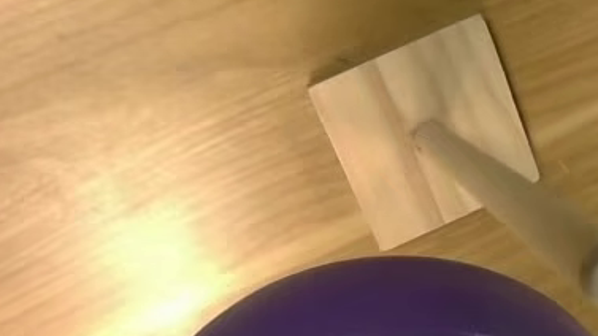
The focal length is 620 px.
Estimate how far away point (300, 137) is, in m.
0.291
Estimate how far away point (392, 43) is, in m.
0.287
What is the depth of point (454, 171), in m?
0.218
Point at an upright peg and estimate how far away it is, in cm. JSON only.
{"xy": [530, 216], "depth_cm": 15.0}
